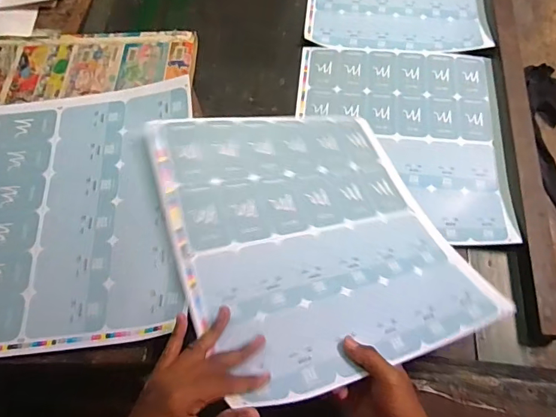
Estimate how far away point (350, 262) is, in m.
0.564
